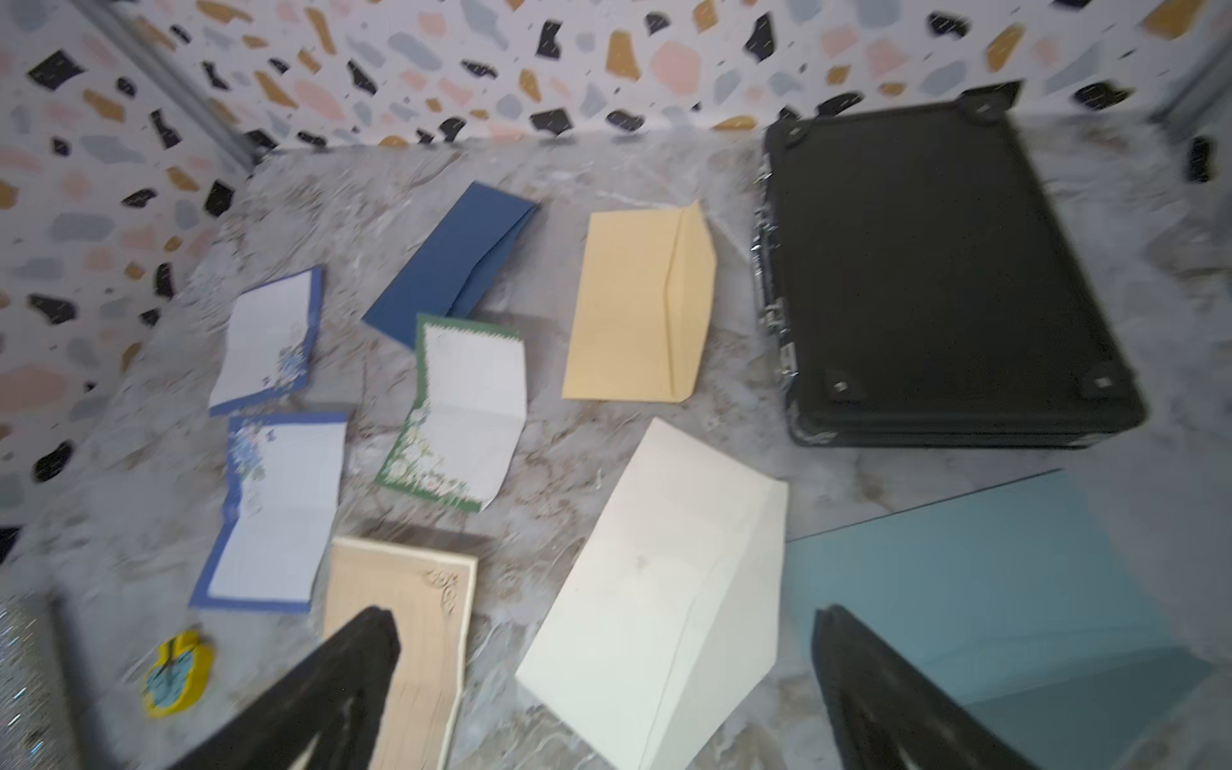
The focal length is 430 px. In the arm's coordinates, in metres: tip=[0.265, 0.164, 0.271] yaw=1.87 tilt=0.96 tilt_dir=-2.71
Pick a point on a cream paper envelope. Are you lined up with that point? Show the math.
Cream paper envelope: at (652, 650)
Where the gripper would land if lowered straight down: (676, 628)
Error right in the image ≈ -0.018 m
Error up in the image ≈ -0.013 m
Image right, in the arm's axes = (cos(yaw), sin(yaw)) = (cos(1.87), sin(1.87)) = (-0.295, 0.956)
Image up, in the arm's axes = (-sin(yaw), cos(yaw)) = (-0.956, -0.295)
Move = error right · image right + error up · image up = -0.018 · (-0.295, 0.956) + (-0.013) · (-0.956, -0.295) = (0.018, -0.013) m
Target = tip + move = (0.265, 0.164) + (0.018, -0.013) = (0.283, 0.151) m
Length of the move = √(0.018² + (-0.013)²) = 0.022 m
Lined up (within 0.02 m)? 0.022 ≥ 0.02, so no
